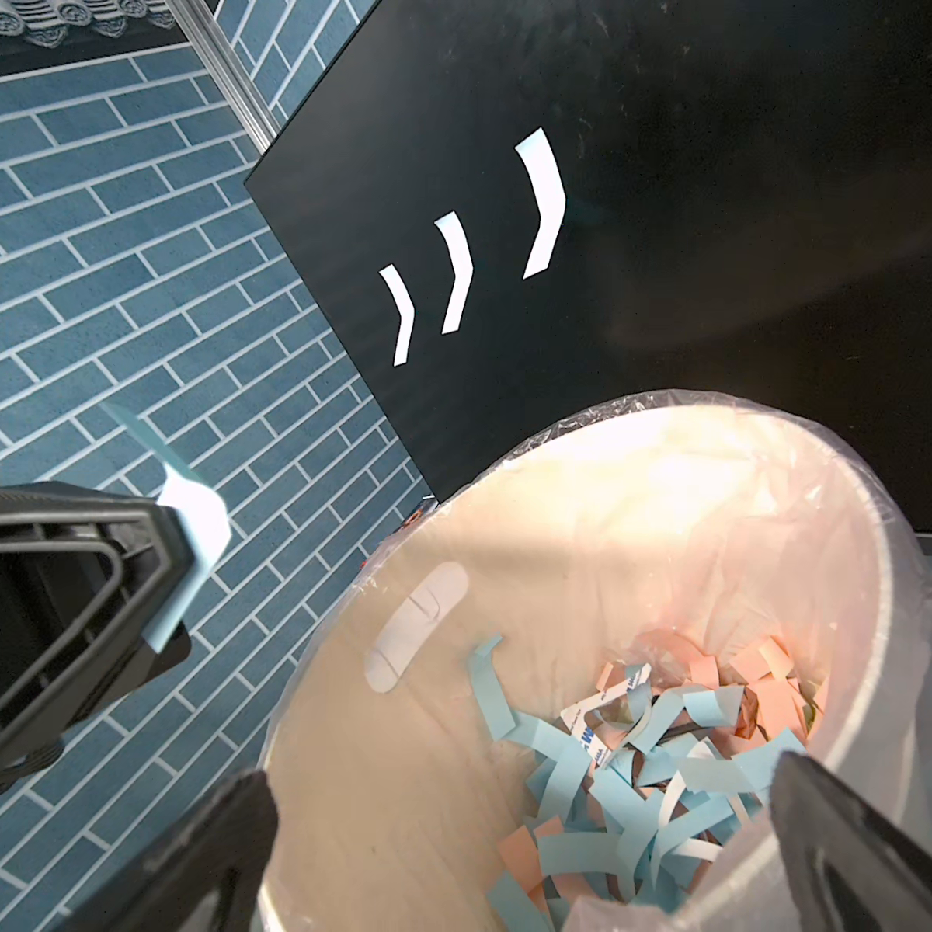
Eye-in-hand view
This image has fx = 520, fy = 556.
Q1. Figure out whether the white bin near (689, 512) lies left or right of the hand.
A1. right

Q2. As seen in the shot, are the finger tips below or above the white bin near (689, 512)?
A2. below

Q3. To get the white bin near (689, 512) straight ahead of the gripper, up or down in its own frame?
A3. down

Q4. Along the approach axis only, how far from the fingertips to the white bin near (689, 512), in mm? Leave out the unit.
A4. 206

